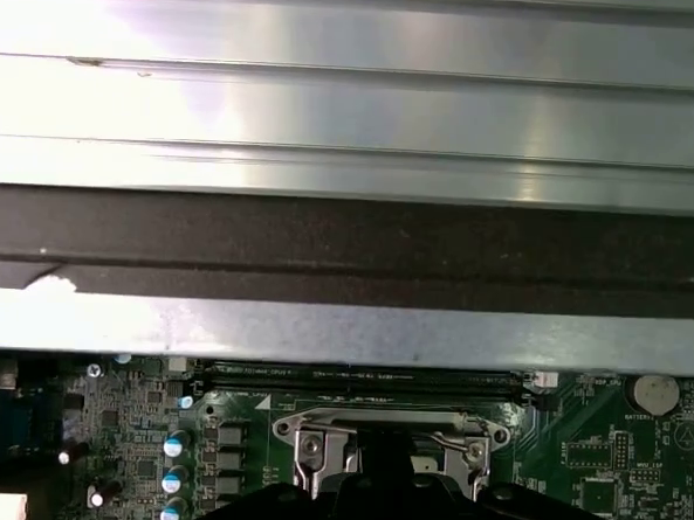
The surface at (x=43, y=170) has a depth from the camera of 208 mm.
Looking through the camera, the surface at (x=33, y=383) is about 196 mm away.
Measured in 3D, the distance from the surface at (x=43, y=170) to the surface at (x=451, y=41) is 194 mm.
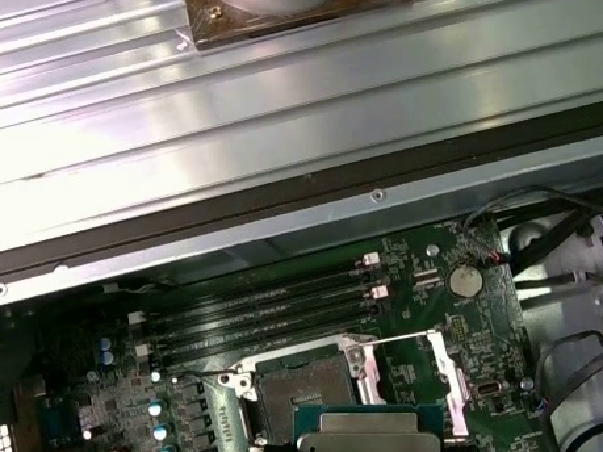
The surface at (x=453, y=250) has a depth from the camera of 323 mm.
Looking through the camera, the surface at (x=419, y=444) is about 145 mm away.
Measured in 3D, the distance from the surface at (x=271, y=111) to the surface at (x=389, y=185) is 209 mm.
